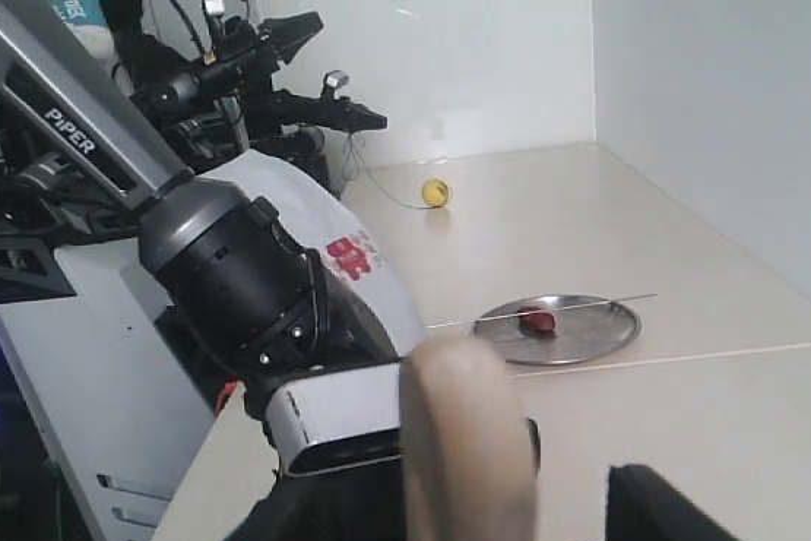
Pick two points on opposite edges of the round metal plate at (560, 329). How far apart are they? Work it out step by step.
Real size ≈ 19.8 cm
Opposite edges: (472, 330), (639, 330)
Size in pixels = 639 - 472 = 167 px
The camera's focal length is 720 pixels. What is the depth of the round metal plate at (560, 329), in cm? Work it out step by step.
Distance from the camera = focal length · real size / size in pixels = 720 · 19.8 / 167 = 85.4 cm
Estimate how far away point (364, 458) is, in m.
0.227
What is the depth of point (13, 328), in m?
1.257
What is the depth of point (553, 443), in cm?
65.7
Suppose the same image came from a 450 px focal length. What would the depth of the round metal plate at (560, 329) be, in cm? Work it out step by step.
Distance from the camera = focal length · real size / size in pixels = 450 · 19.8 / 167 = 53.4 cm
